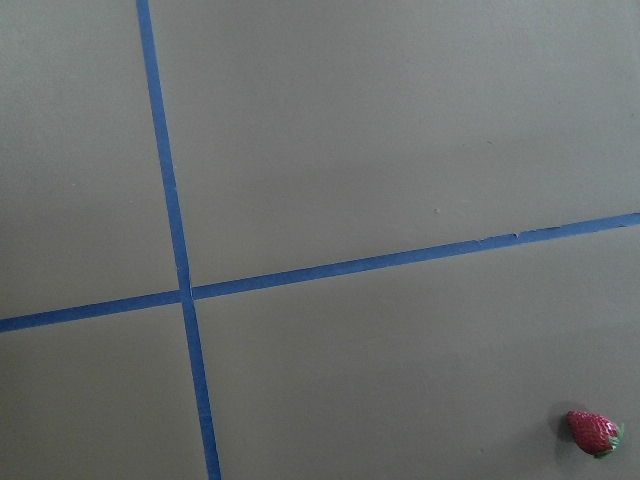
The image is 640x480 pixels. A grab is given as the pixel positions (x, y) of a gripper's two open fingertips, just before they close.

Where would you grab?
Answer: [[566, 457], [597, 398]]

